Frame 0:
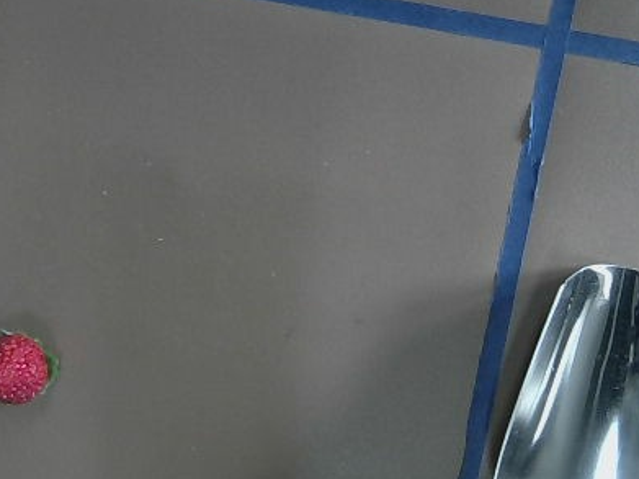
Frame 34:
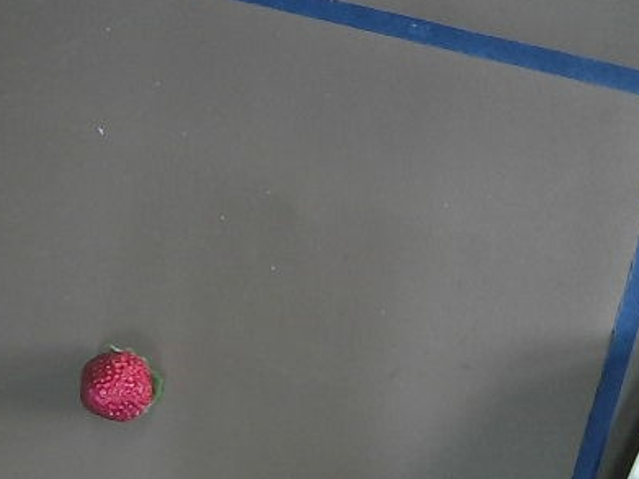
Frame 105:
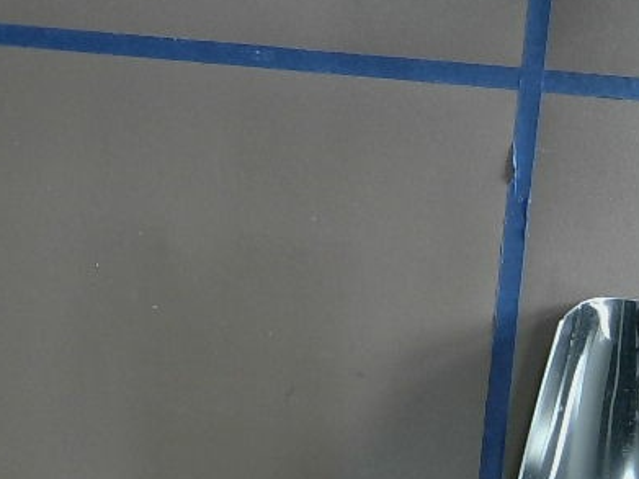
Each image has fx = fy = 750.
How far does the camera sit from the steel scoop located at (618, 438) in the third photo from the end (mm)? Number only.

313

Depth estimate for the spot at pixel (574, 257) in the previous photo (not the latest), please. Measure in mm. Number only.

325

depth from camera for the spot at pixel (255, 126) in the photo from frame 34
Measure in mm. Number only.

343

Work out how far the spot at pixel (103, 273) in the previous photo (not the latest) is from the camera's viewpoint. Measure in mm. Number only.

354

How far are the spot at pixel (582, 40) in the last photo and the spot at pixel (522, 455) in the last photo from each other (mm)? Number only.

186

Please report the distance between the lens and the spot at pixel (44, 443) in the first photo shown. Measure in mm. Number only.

355

